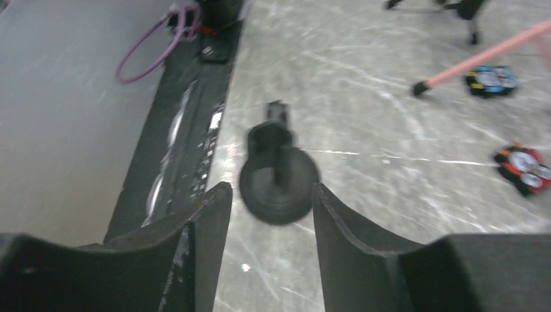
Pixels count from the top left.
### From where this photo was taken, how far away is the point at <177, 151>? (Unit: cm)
Around 42.3 centimeters.

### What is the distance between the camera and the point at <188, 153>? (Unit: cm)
Around 42.3 centimeters.

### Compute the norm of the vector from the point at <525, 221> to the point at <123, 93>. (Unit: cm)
Around 62.9 centimeters.

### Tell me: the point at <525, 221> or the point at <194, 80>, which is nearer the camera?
The point at <525, 221>.

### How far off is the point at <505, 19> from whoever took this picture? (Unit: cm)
Around 53.3 centimeters.

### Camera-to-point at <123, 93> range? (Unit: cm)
Around 47.5 centimeters.

